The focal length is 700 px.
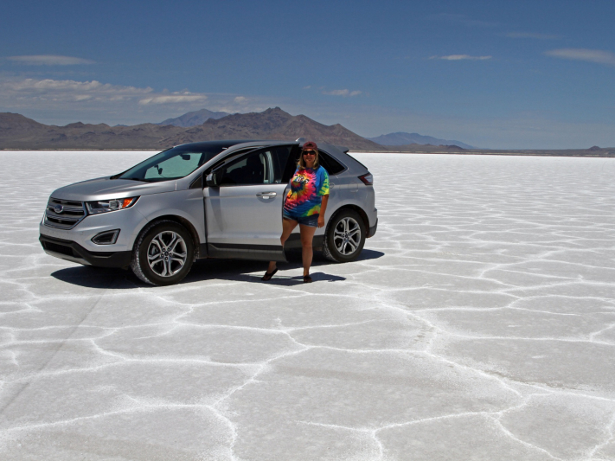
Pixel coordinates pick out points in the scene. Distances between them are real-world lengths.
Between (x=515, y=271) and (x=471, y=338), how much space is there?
3284 millimetres

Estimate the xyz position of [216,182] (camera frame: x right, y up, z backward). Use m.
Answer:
(-1.02, 0.55, -7.92)

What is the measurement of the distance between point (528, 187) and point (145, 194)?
23020 mm

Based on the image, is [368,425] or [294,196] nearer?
[368,425]

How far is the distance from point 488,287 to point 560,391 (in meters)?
3.25

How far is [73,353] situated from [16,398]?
919 mm

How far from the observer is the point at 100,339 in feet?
18.3

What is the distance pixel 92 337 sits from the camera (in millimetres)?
5623

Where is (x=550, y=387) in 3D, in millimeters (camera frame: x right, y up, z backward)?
(1573, -1019, -4534)

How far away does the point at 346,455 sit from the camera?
3.53 metres

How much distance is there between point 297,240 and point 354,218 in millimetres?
1109

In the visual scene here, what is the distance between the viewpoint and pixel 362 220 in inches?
369

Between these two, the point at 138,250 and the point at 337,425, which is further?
the point at 138,250

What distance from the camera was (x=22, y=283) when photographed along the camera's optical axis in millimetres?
7787

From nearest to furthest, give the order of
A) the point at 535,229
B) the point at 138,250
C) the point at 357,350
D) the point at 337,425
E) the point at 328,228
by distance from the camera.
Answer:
1. the point at 337,425
2. the point at 357,350
3. the point at 138,250
4. the point at 328,228
5. the point at 535,229

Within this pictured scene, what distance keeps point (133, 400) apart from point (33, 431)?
0.63 meters

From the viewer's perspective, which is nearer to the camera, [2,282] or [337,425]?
[337,425]

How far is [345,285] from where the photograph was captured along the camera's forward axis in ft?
25.5

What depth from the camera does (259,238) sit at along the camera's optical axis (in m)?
8.08

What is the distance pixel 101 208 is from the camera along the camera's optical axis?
7.34 meters

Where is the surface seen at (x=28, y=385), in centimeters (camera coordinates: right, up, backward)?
(-179, -100, -453)

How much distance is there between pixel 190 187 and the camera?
7777 mm

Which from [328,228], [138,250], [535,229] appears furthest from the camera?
[535,229]
